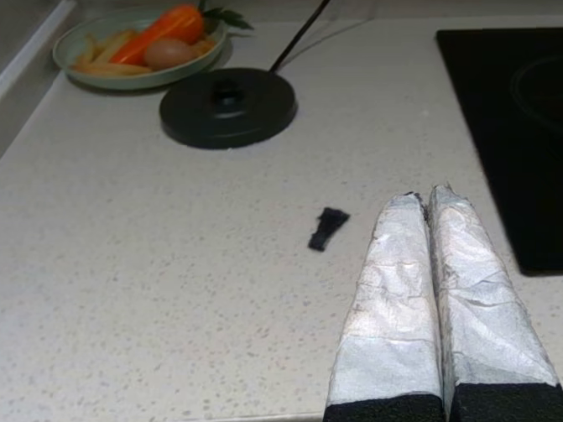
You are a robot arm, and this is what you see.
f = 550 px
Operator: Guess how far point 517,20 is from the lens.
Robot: 70.3 cm.
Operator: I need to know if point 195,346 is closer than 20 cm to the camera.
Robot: Nope.
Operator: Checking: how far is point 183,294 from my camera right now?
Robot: 41.3 cm.
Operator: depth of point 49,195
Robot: 51.9 cm.
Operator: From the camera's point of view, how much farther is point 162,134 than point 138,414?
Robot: 23.5 cm.
